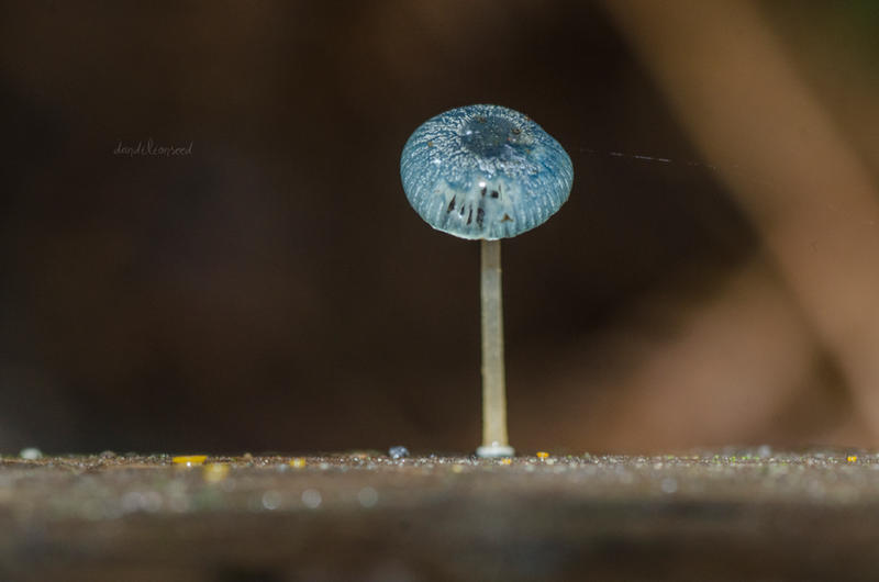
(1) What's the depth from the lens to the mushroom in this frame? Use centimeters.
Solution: 4.6 cm.
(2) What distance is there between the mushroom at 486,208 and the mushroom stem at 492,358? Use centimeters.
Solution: 0.7 cm.
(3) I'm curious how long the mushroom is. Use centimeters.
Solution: 1.6 cm.
